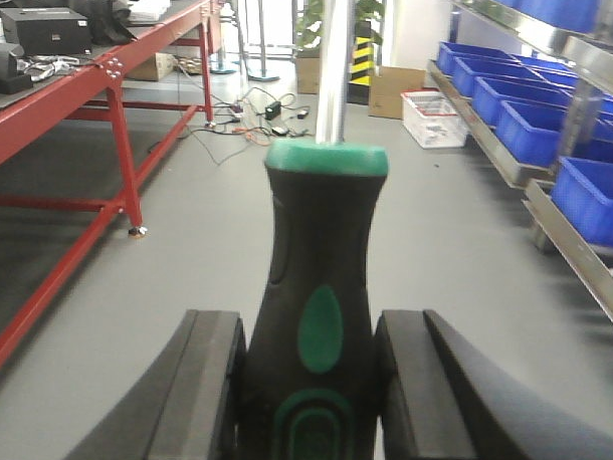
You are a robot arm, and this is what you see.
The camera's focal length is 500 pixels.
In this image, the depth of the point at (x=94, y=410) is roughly 143.6 centimeters.
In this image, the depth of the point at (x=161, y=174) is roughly 269.3 centimeters.
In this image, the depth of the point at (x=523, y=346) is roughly 167.9 centimeters.
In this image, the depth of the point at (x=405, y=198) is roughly 253.7 centimeters.
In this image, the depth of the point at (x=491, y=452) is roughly 7.1 centimeters.
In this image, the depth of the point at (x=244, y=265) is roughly 200.9 centimeters.
